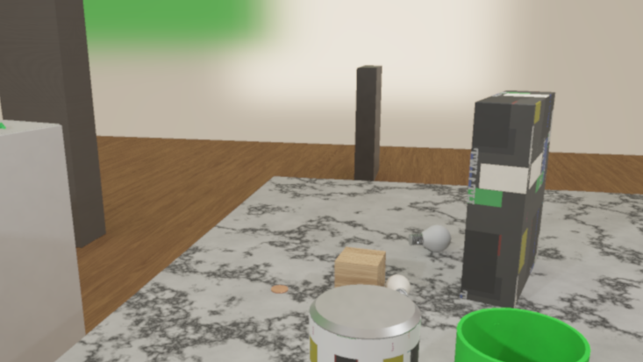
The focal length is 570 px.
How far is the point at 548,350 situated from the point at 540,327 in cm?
1.8

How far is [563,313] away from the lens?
60.8cm

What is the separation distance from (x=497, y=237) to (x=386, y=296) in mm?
259

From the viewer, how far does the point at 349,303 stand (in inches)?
14.92

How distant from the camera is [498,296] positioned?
619 millimetres

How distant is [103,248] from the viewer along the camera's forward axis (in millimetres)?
2565

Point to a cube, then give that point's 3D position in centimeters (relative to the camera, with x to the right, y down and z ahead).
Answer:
[360, 267], at (4.2, 9.4, 61.4)

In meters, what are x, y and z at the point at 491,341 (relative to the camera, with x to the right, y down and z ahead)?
(0.131, 0.124, 0.439)

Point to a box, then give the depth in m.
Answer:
[505, 195], 0.593 m

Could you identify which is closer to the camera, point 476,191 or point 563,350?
point 563,350

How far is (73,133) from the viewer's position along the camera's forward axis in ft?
8.098

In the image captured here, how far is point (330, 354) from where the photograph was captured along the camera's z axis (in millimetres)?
354

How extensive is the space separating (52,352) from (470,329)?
1170 millimetres

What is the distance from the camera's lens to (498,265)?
612 millimetres

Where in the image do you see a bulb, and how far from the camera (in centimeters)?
(432, 238), 76.6 centimeters

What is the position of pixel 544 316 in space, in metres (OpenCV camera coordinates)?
(0.165, 0.101, 0.423)

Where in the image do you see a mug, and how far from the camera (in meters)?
[522, 347], 0.437 meters

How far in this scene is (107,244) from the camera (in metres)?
2.610

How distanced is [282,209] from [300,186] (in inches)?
6.41
